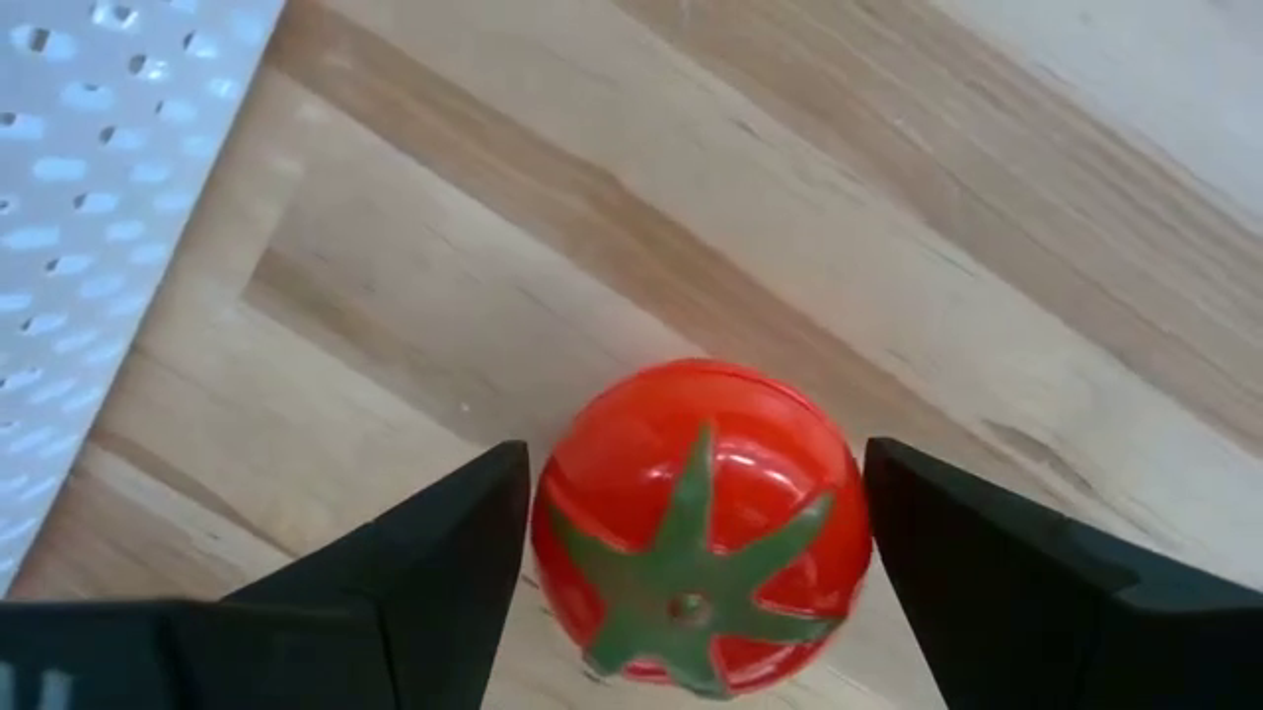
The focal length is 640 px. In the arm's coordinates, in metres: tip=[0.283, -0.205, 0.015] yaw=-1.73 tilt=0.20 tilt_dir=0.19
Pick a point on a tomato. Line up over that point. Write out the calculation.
Tomato: pixel (703, 541)
Going straight down, the gripper lands at: (705, 466)
Error right in the image ≈ -0.001 m
Error up in the image ≈ -0.002 m
Image right, in the arm's axes = (cos(yaw), sin(yaw)) = (cos(-1.73), sin(-1.73)) = (-0.159, -0.987)
Image up, in the arm's axes = (-sin(yaw), cos(yaw)) = (0.987, -0.159)
Move = error right × image right + error up × image up = -0.001 × (-0.159, -0.987) + (-0.002) × (0.987, -0.159) = (-0.002, 0.001) m
New position = tip + move = (0.283, -0.205) + (-0.002, 0.001) = (0.281, -0.204) m
Distance to move = √((-0.002)² + 0.001²) = 0.002 m
Lined up before moving (within 0.02 m)? 0.002 < 0.02, so yes
